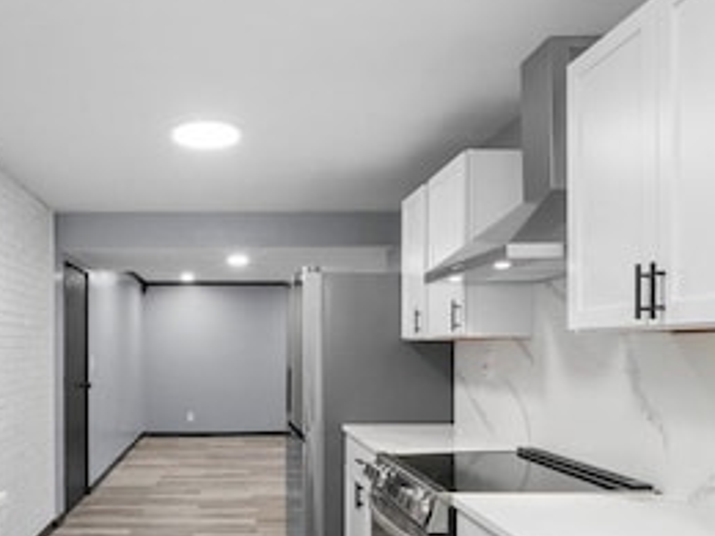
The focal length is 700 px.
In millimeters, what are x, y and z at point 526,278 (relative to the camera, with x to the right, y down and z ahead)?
(681, 69, 3219)

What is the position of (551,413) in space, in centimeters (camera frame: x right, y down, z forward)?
(79, 64, 315)

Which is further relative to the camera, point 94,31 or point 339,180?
point 339,180

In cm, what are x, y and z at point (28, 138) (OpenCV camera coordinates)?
(-164, -64, 330)

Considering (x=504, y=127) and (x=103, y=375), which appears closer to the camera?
(x=504, y=127)

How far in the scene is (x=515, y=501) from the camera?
2.05 meters

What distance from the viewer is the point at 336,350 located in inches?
160

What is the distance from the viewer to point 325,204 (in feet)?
17.1

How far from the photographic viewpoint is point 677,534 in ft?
5.84

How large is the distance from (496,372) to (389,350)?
69 cm

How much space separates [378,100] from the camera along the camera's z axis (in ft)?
10.3

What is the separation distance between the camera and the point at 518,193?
10.7 feet

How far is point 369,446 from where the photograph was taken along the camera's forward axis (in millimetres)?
3330

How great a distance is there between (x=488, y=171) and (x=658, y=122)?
141 cm

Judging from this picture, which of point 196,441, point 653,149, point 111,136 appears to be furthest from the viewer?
point 196,441

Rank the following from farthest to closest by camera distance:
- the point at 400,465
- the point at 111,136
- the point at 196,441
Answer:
the point at 196,441, the point at 111,136, the point at 400,465

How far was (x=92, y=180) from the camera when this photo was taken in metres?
4.13

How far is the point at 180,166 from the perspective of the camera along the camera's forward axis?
3.95 m

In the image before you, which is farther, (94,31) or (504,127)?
(504,127)

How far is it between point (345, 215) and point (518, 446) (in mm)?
2596

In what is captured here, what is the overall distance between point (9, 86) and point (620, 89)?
7.02ft

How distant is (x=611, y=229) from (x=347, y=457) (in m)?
2.32

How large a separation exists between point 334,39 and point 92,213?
321 cm
